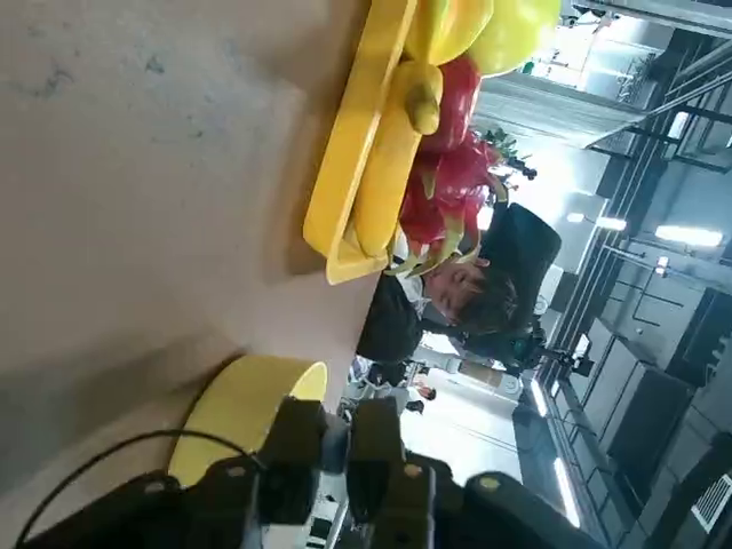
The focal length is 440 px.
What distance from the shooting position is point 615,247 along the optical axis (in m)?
6.033

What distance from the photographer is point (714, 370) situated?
4102 millimetres

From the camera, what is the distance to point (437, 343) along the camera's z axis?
89.19 inches

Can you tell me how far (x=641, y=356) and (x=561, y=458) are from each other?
1623mm

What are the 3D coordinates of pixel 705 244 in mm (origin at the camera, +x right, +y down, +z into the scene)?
(2867, -300, 3745)

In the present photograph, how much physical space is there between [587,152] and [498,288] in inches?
225.15

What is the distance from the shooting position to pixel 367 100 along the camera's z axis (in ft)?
0.854

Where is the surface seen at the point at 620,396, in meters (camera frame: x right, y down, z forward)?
(3.081, 1.439, 5.391)

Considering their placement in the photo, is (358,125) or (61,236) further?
(358,125)

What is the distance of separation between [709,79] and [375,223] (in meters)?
6.605

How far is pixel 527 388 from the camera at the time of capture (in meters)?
6.248

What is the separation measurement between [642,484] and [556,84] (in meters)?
4.706

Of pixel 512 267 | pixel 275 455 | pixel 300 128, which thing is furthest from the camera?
pixel 512 267

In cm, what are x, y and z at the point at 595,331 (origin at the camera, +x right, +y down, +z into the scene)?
(322.4, 74.2, 628.5)

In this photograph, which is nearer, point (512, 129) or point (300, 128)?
point (300, 128)

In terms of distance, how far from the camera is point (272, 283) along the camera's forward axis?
27.8cm

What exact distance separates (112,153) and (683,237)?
16.225 ft

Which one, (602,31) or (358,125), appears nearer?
(358,125)

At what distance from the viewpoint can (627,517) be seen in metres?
4.288

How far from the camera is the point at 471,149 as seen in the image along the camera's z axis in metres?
0.401

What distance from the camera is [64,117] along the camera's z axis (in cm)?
10.9

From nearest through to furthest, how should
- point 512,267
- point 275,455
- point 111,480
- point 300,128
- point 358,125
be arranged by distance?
point 275,455 < point 111,480 < point 300,128 < point 358,125 < point 512,267

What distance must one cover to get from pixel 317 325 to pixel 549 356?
6.333ft
